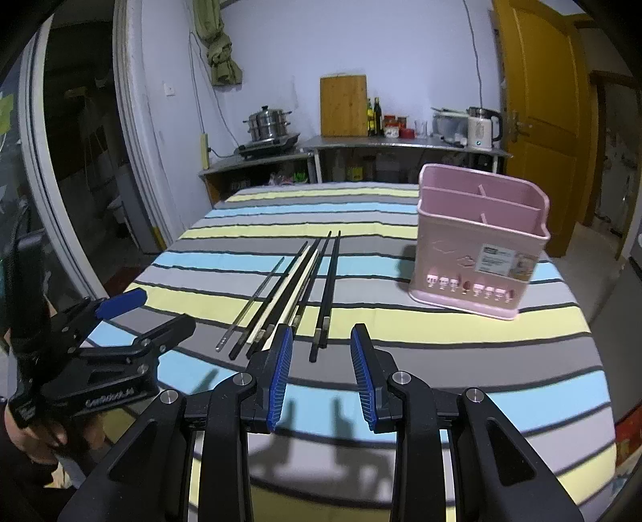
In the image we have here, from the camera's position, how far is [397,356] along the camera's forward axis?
21.8 cm

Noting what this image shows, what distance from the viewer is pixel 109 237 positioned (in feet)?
7.778

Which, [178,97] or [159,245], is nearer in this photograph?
[178,97]

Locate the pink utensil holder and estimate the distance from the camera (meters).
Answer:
(481, 244), 0.201 meters

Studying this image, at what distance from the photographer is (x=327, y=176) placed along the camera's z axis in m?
1.475

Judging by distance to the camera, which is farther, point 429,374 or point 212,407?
point 429,374

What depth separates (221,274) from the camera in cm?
37.2

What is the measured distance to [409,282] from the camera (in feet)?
1.001

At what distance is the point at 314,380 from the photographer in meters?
0.211

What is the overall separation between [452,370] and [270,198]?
576 millimetres

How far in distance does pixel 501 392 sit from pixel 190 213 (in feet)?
5.237

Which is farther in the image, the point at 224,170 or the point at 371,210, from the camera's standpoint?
the point at 224,170

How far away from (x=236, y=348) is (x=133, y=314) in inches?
8.62

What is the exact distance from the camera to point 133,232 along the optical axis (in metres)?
1.800

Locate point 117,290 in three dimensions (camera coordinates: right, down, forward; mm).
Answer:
(-1716, 179, 1580)

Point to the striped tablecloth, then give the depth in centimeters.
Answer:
[401,325], 24.8 centimeters

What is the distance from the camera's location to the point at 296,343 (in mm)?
249

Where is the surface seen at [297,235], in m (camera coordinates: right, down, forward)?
(-0.039, -0.060, 0.437)

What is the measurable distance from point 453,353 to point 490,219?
14.9 cm
